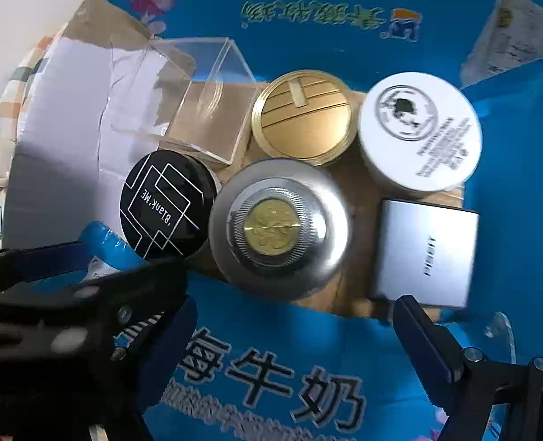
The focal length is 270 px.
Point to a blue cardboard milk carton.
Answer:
(537, 189)

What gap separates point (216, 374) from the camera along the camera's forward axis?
4.68 inches

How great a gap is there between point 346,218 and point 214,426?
0.370 ft

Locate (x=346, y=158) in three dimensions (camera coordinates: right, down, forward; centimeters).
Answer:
(4.7, -3.9, 16.1)

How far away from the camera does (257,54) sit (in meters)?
0.16

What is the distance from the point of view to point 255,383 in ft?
0.38

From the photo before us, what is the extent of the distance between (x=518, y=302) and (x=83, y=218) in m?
0.29

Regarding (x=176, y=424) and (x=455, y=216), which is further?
(x=455, y=216)

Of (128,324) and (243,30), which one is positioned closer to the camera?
(128,324)

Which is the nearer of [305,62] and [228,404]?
[228,404]

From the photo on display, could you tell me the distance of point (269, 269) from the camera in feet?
0.39

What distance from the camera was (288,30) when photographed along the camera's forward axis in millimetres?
136

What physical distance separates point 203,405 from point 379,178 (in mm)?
143

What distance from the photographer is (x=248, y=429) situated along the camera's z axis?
93 mm

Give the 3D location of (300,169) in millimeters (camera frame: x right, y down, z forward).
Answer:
(13, -24, 123)

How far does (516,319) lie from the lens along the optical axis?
0.09 meters

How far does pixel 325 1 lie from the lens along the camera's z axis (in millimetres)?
110

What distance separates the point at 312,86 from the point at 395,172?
0.234 ft
